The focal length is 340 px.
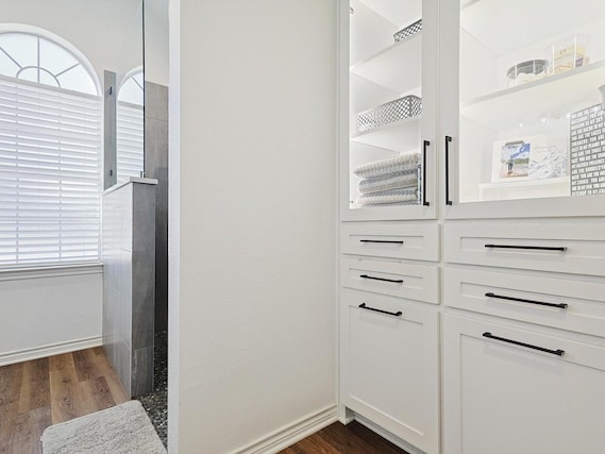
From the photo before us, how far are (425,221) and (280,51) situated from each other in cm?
97

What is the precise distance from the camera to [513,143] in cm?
125

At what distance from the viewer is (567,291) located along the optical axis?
1.02 metres

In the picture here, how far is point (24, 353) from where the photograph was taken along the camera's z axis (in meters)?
2.43

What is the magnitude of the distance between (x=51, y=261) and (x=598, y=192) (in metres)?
3.27

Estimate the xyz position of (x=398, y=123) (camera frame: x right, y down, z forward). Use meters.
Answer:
(0.42, -0.45, 1.49)

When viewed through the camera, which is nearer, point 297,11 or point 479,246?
point 479,246

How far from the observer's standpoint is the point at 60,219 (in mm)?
2640

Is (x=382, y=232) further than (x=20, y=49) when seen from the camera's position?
No

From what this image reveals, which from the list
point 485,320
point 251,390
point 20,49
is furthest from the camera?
point 20,49

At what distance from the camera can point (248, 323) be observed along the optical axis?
1406 millimetres

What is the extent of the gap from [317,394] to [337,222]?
86 cm

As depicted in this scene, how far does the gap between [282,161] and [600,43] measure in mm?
1124

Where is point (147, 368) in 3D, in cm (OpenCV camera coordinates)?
(-91, 83, 194)

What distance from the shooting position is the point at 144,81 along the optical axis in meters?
2.48

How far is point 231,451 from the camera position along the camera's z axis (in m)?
1.35

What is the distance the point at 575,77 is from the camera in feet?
3.48

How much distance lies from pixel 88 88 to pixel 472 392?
3356 millimetres

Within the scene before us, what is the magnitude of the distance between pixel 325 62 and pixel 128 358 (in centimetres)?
198

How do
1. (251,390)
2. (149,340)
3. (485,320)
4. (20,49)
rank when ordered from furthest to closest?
(20,49), (149,340), (251,390), (485,320)

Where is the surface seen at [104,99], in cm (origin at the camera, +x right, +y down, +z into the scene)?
(-168, -108, 280)

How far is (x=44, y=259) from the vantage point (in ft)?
8.40

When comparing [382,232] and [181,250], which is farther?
[382,232]
